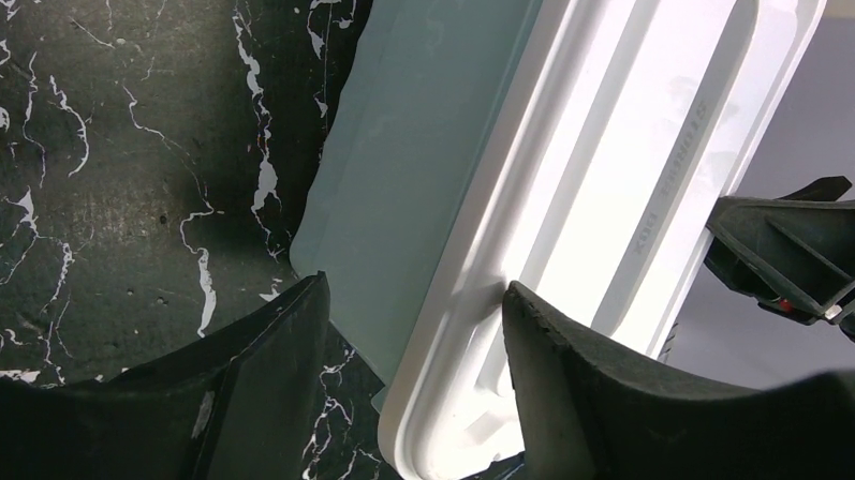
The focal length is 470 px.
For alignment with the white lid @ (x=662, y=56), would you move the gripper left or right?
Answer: right
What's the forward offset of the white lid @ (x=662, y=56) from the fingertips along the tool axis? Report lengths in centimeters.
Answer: 6.8
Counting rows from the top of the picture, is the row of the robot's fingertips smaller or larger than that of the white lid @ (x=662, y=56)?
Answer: larger
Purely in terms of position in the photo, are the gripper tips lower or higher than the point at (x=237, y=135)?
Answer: lower
